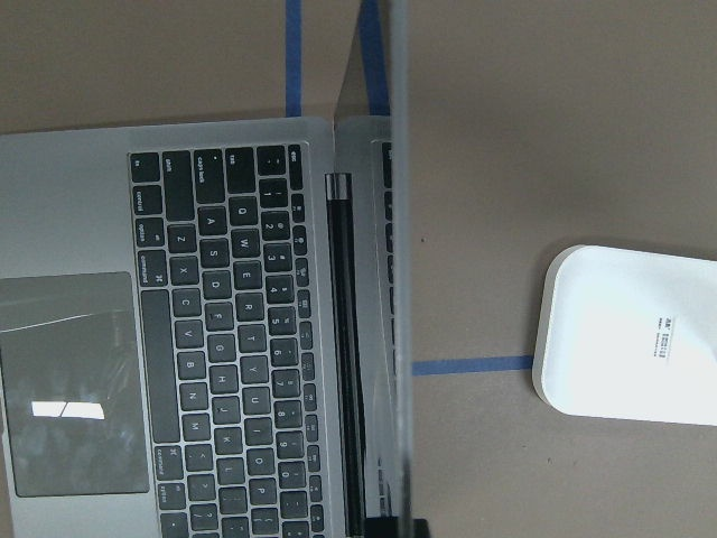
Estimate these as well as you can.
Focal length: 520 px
Distance to the point at (x=548, y=499) exceeds distance to the point at (x=157, y=358) by how much?
(A) 11 centimetres
(B) 6 centimetres
B

Any idea how far the point at (x=242, y=334) is from the point at (x=281, y=303)?
(A) 3 centimetres
(B) 5 centimetres
A

At what distance from the camera does the point at (x=296, y=362) appear?
(A) 34 centimetres
(B) 18 centimetres
A

how far is the point at (x=157, y=358) from the point at (x=296, y=362) in real life
(A) 16 centimetres
(B) 9 centimetres
B

17 centimetres: is the point at (x=242, y=334) farther than that from the camera?
(A) Yes
(B) No
A

What's the z-distance of the point at (x=281, y=303) from the camera?
(A) 33 centimetres
(B) 15 centimetres
A

